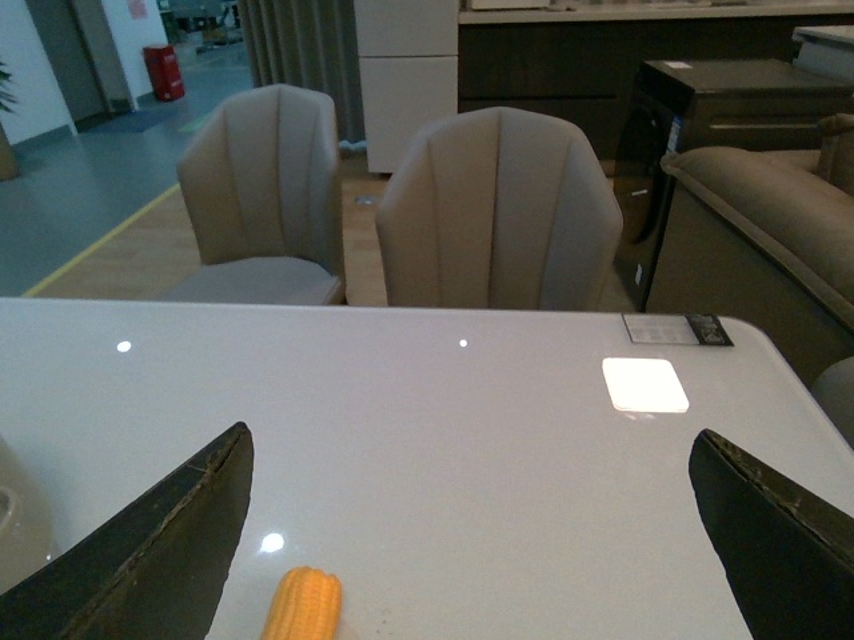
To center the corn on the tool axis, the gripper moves 9.4 cm to the left and 28.8 cm down.
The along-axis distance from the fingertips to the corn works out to 15.2 cm.
